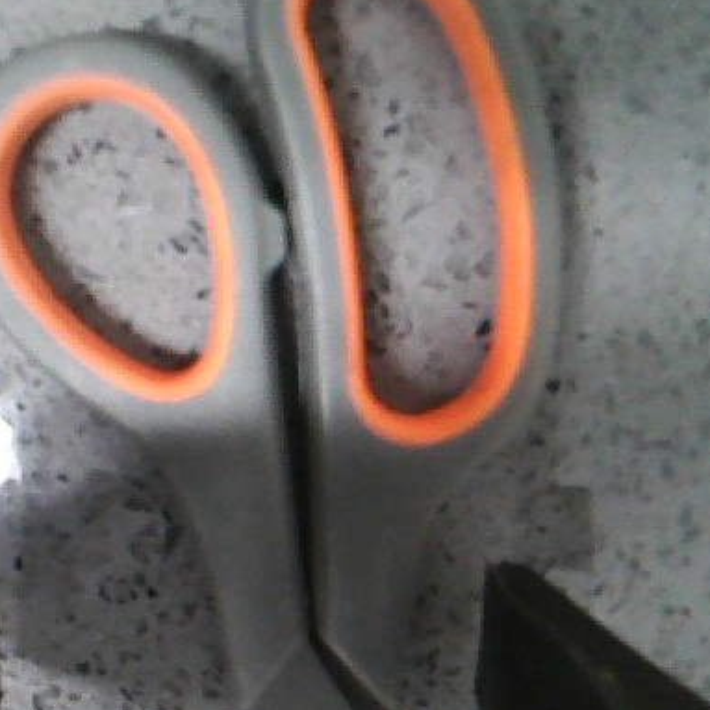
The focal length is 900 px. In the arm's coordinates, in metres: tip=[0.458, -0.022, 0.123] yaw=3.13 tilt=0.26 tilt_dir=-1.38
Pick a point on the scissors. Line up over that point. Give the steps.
Scissors: at (317, 592)
Going straight down, the gripper lands at: (248, 612)
Error right in the image ~ 0.010 m
Error up in the image ~ 0.003 m
Image right, in the arm's axes = (cos(yaw), sin(yaw)) = (cos(3.13), sin(3.13)) = (-1.000, 0.012)
Image up, in the arm's axes = (-sin(yaw), cos(yaw)) = (-0.012, -1.000)
Move = error right * image right + error up * image up = 0.010 * (-1.000, 0.012) + 0.003 * (-0.012, -1.000) = (-0.010, -0.003) m
New position = tip + move = (0.458, -0.022) + (-0.010, -0.003) = (0.448, -0.025) m
Distance to move = sqrt((-0.010)**2 + (-0.003)**2) = 0.010 m
Lined up before the move (within 0.02 m)? 0.010 < 0.02, so yes
